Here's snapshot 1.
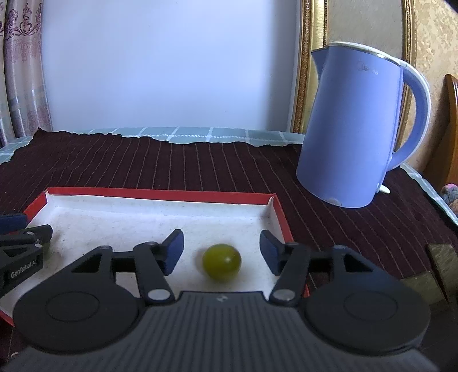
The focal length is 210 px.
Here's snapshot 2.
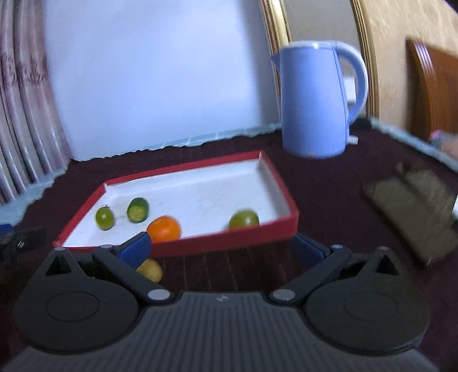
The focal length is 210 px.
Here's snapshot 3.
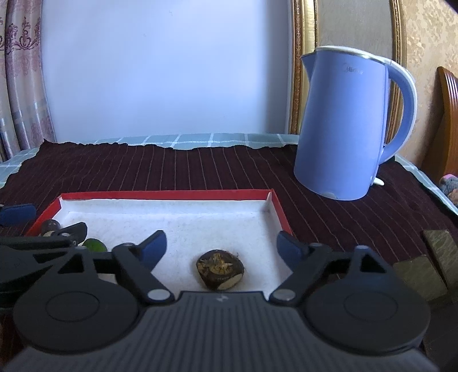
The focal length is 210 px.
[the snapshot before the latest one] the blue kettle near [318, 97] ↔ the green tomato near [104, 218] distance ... 43.6 cm
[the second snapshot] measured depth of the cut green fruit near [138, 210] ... 29.9 cm
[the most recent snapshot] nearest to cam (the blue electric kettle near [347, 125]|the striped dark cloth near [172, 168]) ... the blue electric kettle
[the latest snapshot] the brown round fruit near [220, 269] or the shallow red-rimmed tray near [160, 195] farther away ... the shallow red-rimmed tray
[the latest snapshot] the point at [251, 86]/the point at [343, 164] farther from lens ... the point at [251, 86]
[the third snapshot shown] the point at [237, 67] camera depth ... 67.1 cm
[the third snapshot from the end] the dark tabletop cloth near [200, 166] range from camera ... 36.5 cm
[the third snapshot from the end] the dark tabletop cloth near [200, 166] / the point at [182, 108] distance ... 48.3 cm
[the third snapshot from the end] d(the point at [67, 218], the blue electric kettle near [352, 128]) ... 40.5 cm
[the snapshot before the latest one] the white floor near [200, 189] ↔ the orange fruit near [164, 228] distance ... 13.4 cm
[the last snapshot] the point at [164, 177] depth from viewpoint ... 37.2 cm
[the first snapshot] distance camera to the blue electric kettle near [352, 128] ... 24.1 cm
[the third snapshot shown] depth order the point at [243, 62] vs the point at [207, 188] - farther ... the point at [243, 62]
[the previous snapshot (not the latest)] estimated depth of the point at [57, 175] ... 65.6 cm
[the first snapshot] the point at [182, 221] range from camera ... 24.7 cm
